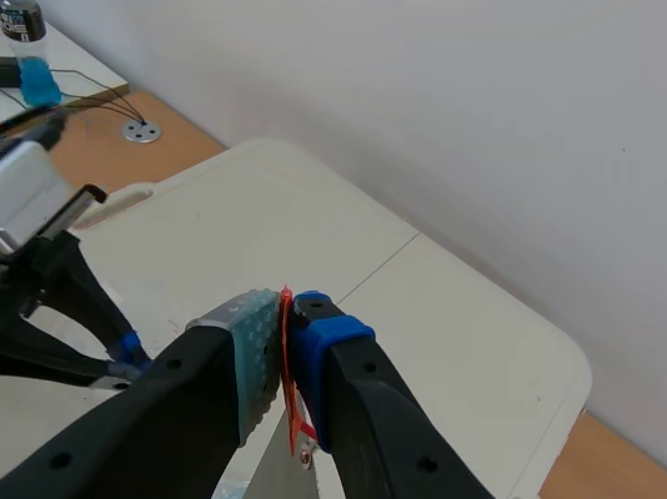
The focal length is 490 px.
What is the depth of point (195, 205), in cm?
59.5
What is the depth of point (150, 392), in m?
0.08
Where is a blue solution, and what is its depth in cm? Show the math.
Location: (39, 86)
Endpoints: (38, 58), (41, 105)
Size in pixels = √((41 - 38)² + (105 - 58)²) = 47 px
Physical size ≈ 8.5 cm
Distance from the camera = focal length · physical size / size in pixels = 490 · 8.5 / 47 = 88.6 cm
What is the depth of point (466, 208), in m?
0.74
